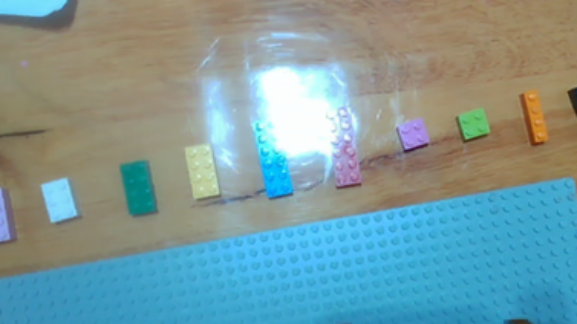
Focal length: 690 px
Relative to the camera, the point at [43, 194] sits at a depth of 44 centimetres.
The point at [45, 101] appears at a camera distance of 44 centimetres.
In camera coordinates, the point at [542, 28] has a depth of 43 centimetres.
The straight-line distance between the point at [260, 200] and the point at [48, 236] is 13 centimetres.
